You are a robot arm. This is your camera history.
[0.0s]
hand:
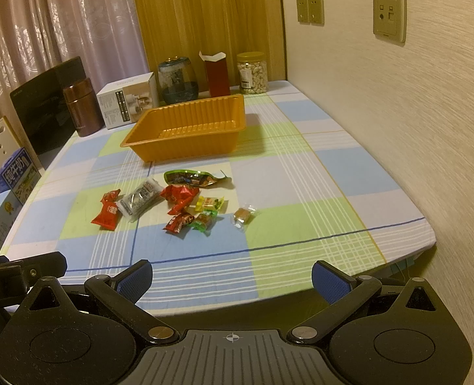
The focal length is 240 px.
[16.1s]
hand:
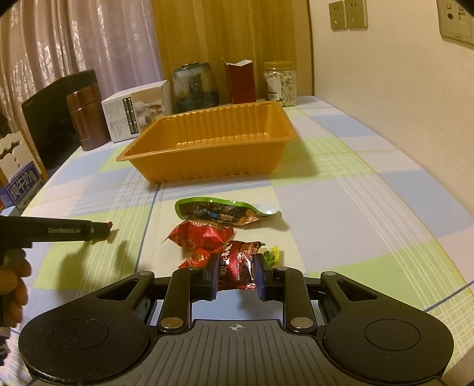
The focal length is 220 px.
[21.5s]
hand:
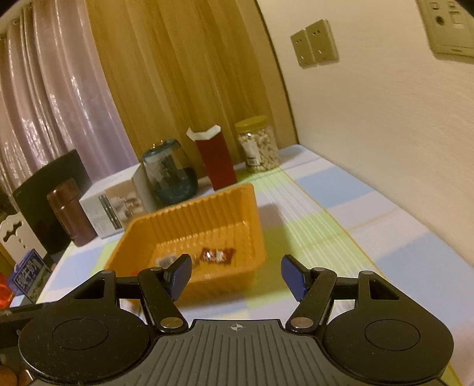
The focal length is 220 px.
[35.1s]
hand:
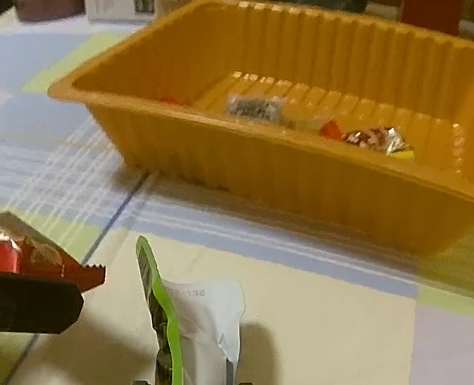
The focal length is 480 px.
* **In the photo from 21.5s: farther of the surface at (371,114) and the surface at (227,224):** The surface at (227,224)
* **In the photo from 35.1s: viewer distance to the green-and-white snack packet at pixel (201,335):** 13 centimetres
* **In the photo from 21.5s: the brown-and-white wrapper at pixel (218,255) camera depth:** 35 centimetres
